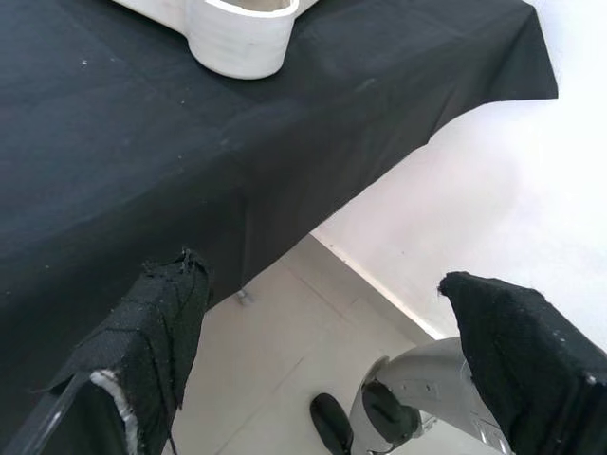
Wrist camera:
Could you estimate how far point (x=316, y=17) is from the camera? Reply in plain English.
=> The depth of point (x=316, y=17) is 32.4 centimeters.
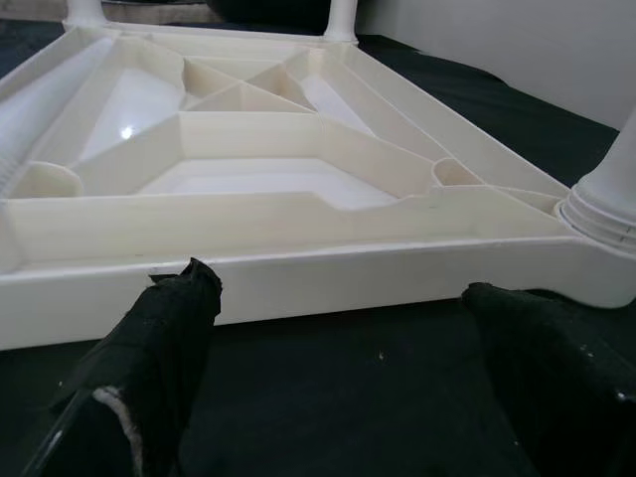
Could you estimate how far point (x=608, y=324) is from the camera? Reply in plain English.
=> The depth of point (x=608, y=324) is 20.4 centimeters.
